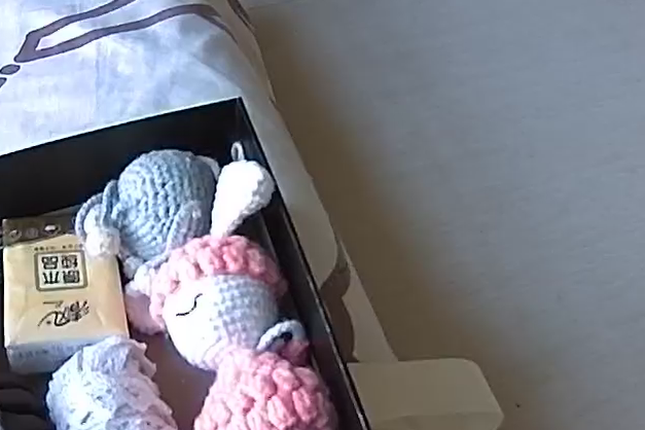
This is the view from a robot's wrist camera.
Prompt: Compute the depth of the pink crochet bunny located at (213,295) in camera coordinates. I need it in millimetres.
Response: Close to 294 millimetres.

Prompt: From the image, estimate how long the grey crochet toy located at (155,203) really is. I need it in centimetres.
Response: Best guess, 6.9 centimetres.

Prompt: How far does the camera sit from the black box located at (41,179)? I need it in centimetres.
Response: The camera is 33.7 centimetres from the black box located at (41,179).

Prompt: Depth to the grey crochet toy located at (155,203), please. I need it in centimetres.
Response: Maybe 31.8 centimetres.

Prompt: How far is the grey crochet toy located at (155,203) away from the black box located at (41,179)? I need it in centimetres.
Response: It comes to 6.4 centimetres.

